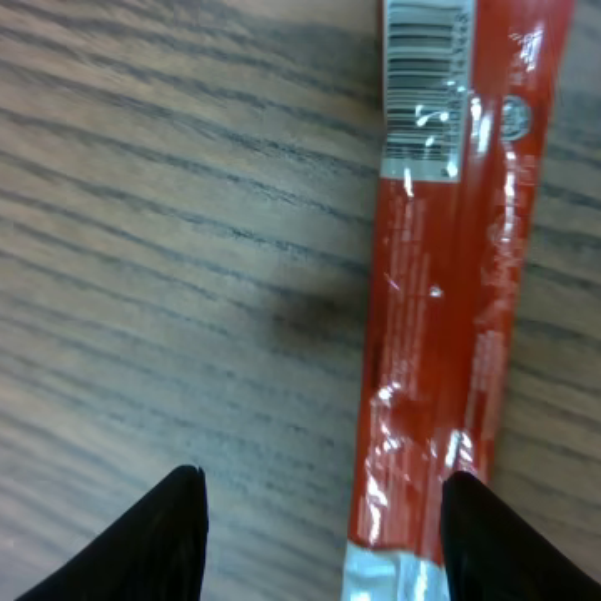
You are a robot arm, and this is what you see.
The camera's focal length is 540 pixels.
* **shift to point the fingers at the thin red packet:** right: 2.7 cm; up: 7.1 cm
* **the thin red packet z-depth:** 10.0 cm
